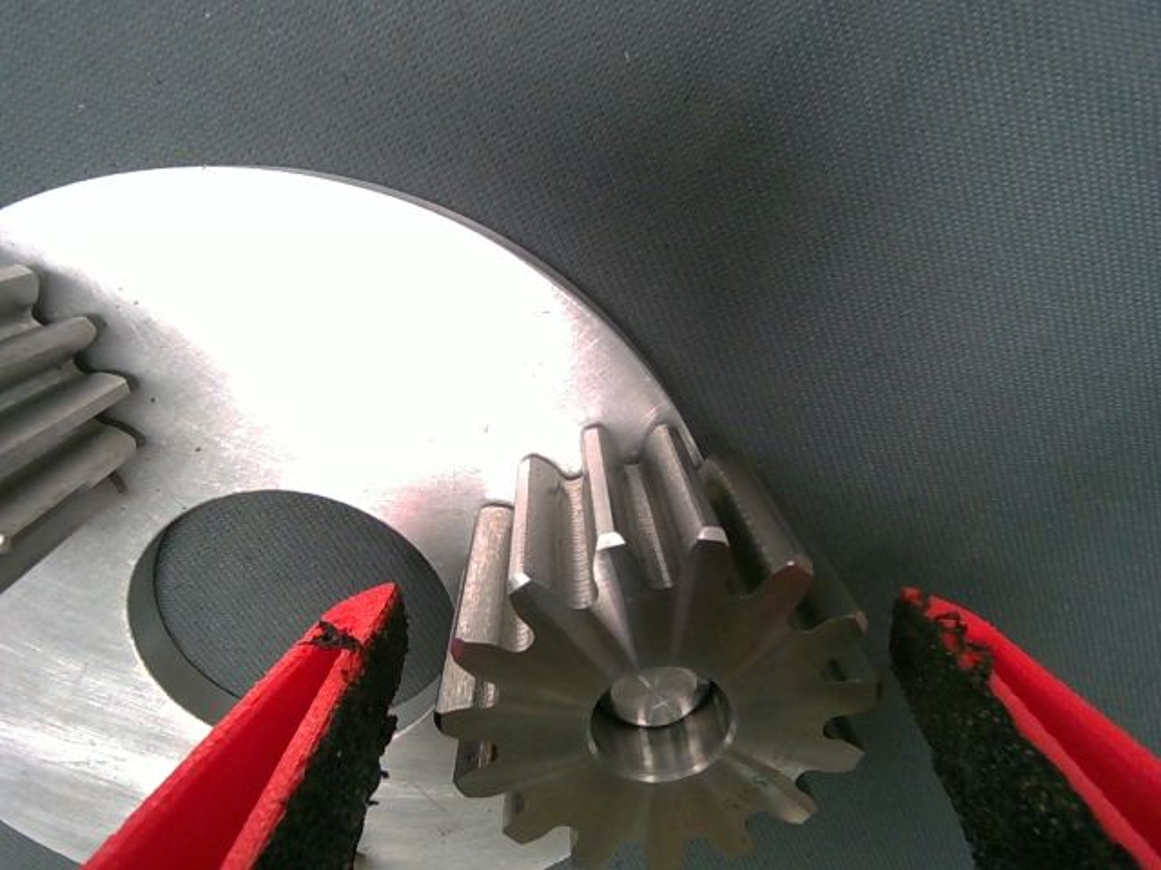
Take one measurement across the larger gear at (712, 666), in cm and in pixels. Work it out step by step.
Physical span ≈ 5.1 cm
Opposite edges: (457, 609), (873, 703)
Span in the image = √((873 - 457)² + (703 - 609)²) = 426 px
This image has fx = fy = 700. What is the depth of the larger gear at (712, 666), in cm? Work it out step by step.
Distance = focal length × physical span / span in the image = 700 × 5.1 / 426 = 8.4 cm
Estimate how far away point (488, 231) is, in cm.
9.5
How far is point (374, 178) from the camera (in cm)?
9.2
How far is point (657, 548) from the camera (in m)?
0.079
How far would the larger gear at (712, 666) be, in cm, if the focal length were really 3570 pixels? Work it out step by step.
Distance = focal length × physical span / span in the image = 3570 × 5.1 / 426 = 42.7 cm
